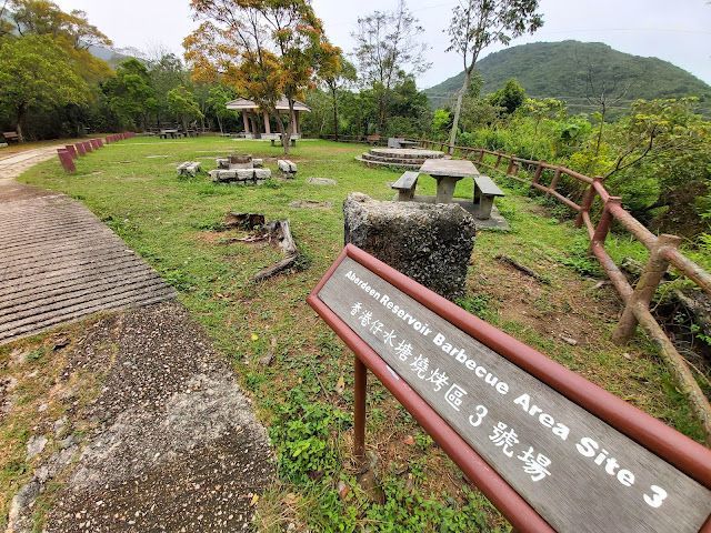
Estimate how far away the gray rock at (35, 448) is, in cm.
190.6
